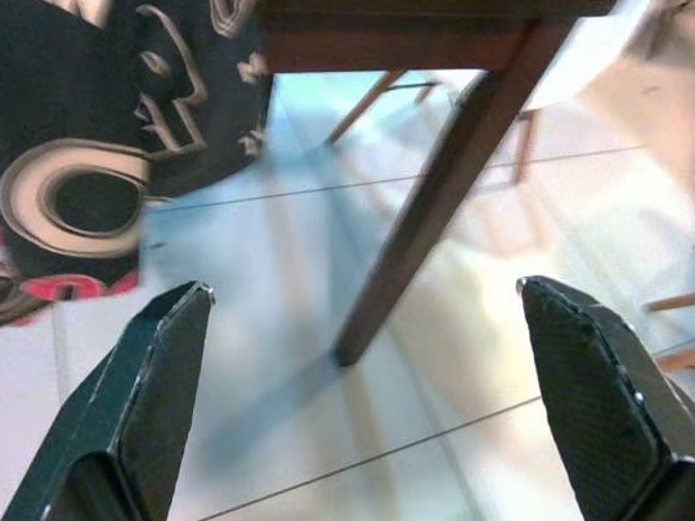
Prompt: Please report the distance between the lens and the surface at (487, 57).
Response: 40.9 centimetres.

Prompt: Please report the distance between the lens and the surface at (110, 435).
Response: 6.8 centimetres.

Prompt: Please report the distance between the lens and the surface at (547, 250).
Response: 123.3 centimetres.

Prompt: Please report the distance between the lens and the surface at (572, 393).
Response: 9.0 centimetres.

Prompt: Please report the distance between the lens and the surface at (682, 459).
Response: 6.6 centimetres.

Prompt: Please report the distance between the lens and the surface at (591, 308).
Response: 9.0 centimetres.

